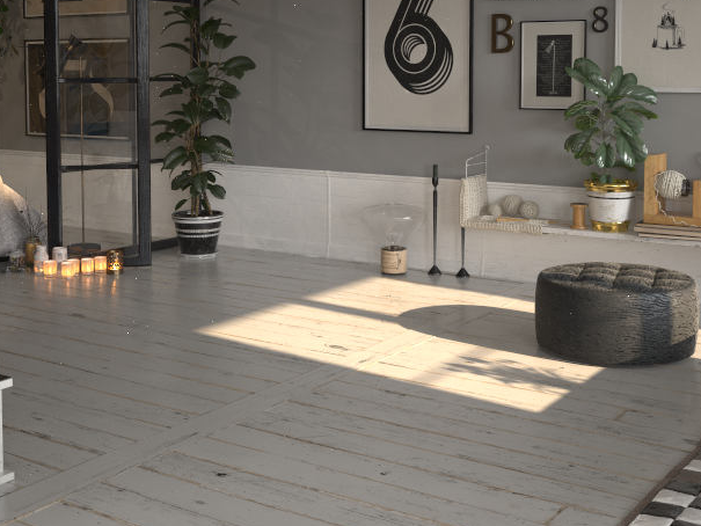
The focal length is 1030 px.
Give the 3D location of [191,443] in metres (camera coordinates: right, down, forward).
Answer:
(-0.54, 0.61, 3.63)

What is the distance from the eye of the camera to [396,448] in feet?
11.7

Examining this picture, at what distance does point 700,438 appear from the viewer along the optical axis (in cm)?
364

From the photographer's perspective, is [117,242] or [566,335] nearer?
[566,335]

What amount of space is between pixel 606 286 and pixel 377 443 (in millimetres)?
1442

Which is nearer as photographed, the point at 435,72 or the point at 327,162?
the point at 435,72

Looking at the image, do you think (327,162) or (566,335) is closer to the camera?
(566,335)

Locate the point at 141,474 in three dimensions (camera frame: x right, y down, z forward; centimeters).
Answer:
(-66, 66, 336)

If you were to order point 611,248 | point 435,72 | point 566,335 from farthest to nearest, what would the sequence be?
point 435,72 → point 611,248 → point 566,335

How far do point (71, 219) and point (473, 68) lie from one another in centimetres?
273

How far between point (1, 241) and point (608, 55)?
13.1 ft

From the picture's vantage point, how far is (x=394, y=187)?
672cm

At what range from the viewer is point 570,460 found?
11.3 ft

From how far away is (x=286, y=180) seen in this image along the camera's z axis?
722 cm

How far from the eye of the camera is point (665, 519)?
2.95 m

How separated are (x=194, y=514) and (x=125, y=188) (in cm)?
389

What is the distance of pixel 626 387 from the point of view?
4.21 metres

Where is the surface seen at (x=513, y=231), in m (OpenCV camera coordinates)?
(0.95, -0.19, 5.95)

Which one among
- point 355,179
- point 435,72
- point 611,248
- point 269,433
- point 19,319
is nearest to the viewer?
point 269,433

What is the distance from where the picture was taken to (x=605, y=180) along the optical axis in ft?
18.4

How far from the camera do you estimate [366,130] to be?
6.74 m

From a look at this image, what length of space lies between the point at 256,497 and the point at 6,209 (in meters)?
4.24

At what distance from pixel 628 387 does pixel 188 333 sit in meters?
2.12
